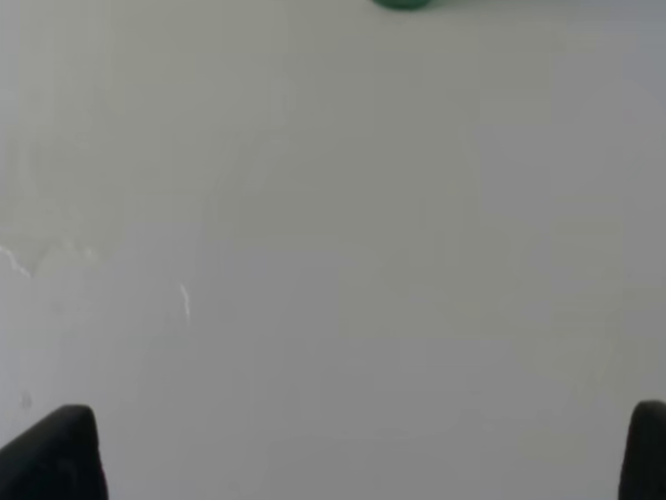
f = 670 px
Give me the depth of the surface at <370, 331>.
~38.4 centimetres.
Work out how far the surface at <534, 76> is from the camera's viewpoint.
~45.2 centimetres.
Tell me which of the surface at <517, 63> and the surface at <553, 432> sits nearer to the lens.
The surface at <553, 432>.
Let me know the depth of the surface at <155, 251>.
~41.5 centimetres.
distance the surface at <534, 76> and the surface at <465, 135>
~6.6 centimetres.
